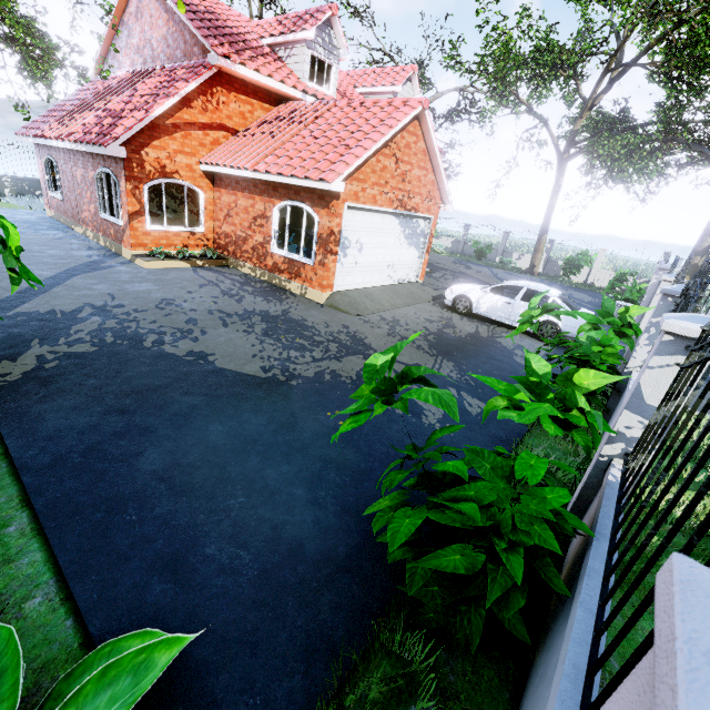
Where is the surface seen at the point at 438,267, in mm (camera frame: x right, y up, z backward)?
(5076, 5278, -21516)

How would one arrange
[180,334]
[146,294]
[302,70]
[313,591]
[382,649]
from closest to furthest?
[382,649] → [313,591] → [180,334] → [146,294] → [302,70]

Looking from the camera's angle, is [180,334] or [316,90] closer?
[180,334]

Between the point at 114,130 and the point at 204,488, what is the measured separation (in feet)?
37.4

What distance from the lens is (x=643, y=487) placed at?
2.09 metres

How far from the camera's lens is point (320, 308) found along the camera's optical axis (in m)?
10.2

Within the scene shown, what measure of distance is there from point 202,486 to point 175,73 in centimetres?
1390

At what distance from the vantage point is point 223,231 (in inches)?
516

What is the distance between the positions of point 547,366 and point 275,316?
717cm

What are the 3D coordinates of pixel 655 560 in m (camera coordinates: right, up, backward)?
(1.22, -0.83, -1.44)

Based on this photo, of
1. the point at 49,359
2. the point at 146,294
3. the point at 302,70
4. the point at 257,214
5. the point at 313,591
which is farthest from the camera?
the point at 302,70

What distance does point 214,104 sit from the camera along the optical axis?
11922 millimetres

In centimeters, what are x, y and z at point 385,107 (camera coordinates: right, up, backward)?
(93, 754, -1079)

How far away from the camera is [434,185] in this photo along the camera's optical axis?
13.0 meters

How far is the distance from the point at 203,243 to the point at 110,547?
12.4 m

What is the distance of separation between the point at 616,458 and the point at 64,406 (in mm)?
6313

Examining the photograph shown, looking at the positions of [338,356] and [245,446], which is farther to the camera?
[338,356]

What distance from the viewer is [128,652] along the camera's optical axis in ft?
6.36

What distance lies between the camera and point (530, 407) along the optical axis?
8.73 feet

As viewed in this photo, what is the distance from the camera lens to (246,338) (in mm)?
7496

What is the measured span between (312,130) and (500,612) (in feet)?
41.4

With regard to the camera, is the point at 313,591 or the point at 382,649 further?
the point at 313,591

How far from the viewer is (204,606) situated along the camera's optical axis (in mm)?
2748
